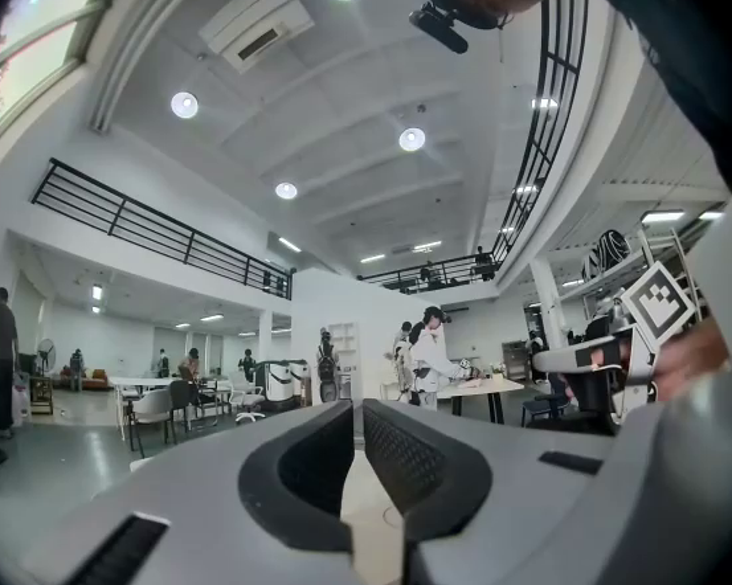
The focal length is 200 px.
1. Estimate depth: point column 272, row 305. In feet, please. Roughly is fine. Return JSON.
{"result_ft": 16}
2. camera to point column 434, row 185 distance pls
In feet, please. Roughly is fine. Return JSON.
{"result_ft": 18}
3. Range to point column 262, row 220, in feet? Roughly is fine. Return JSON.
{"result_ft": 17}
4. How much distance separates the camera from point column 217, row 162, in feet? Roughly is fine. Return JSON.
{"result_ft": 12}
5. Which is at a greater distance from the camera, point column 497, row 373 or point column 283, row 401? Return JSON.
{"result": "point column 283, row 401"}
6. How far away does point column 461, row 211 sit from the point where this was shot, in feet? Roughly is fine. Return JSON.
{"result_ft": 21}
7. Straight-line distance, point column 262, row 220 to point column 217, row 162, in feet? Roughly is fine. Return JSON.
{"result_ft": 7}
